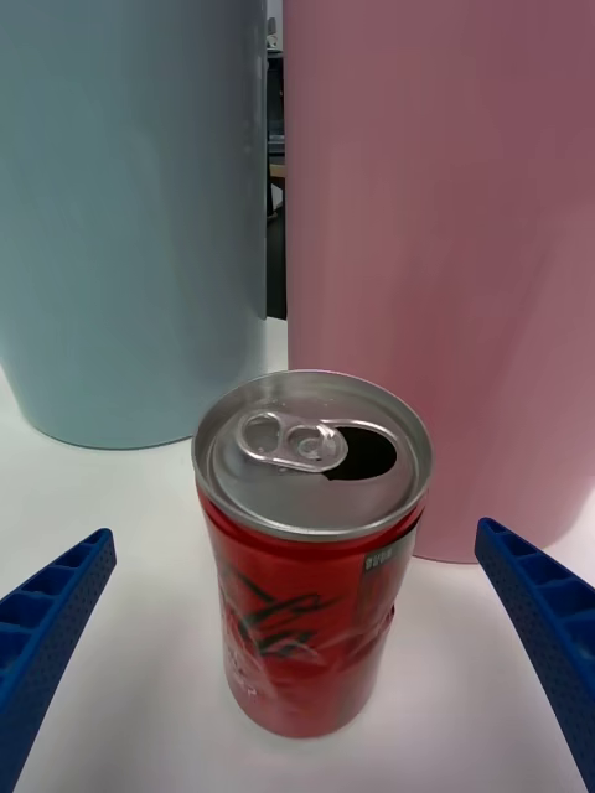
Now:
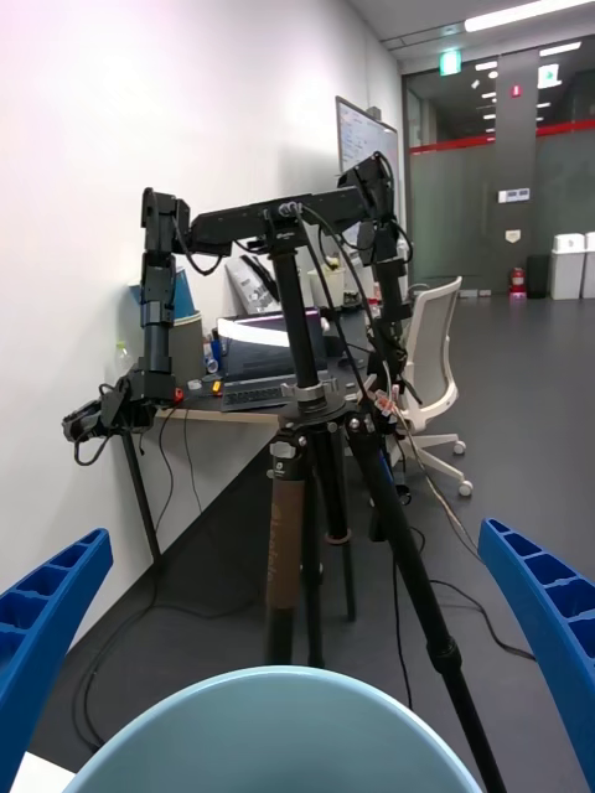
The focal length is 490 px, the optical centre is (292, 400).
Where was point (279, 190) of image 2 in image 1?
out of view
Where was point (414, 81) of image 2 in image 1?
out of view
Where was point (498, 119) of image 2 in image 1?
out of view
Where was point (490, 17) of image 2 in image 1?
out of view
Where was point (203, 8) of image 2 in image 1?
out of view
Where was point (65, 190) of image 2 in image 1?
out of view
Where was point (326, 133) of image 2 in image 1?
out of view
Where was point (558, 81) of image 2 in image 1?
out of view
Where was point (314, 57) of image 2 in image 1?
out of view
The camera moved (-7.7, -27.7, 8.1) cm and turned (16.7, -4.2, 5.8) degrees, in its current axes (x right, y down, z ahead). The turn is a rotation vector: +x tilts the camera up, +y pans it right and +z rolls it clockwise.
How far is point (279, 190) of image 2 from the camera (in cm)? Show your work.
Same point in image 1: out of view, so can't triangulate
Estimated depth: about 273.1 cm
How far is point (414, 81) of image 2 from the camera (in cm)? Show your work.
Same point in image 1: out of view, so can't triangulate
Estimated depth: about 595.8 cm
